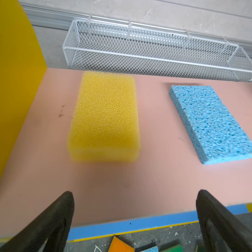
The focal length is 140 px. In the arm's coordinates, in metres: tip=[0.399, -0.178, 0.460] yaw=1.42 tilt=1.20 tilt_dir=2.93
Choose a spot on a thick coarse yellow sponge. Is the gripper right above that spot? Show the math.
Thick coarse yellow sponge: pixel (104, 115)
Spot straight below the gripper: (126, 214)
Gap right in the image ≈ -0.031 m
Gap up in the image ≈ 0.081 m
Image right, in the arm's axes = (cos(yaw), sin(yaw)) = (cos(1.42), sin(1.42)) = (0.150, 0.989)
Image up, in the arm's axes = (-sin(yaw), cos(yaw)) = (-0.989, 0.150)
Move = gap right · image right + gap up · image up = -0.031 · (0.150, 0.989) + 0.081 · (-0.989, 0.150) = (-0.085, -0.019) m
Goal = tip + move = (0.399, -0.178) + (-0.085, -0.019) = (0.314, -0.197) m
Length of the move = √((-0.085)² + (-0.019)²) = 0.087 m
Lined up (within 0.02 m)? 0.087 ≥ 0.02, so no
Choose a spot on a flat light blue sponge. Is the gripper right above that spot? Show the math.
Flat light blue sponge: pixel (211, 124)
Spot straight below the gripper: (126, 214)
Gap right in the image ≈ 0.107 m
Gap up in the image ≈ 0.093 m
Image right, in the arm's axes = (cos(yaw), sin(yaw)) = (cos(1.42), sin(1.42)) = (0.150, 0.989)
Image up, in the arm's axes = (-sin(yaw), cos(yaw)) = (-0.989, 0.150)
Move = gap right · image right + gap up · image up = 0.107 · (0.150, 0.989) + 0.093 · (-0.989, 0.150) = (-0.076, 0.120) m
Goal = tip + move = (0.399, -0.178) + (-0.076, 0.120) = (0.323, -0.058) m
Length of the move = √((-0.076)² + 0.120²) = 0.142 m
Lined up (within 0.02 m)? 0.142 ≥ 0.02, so no
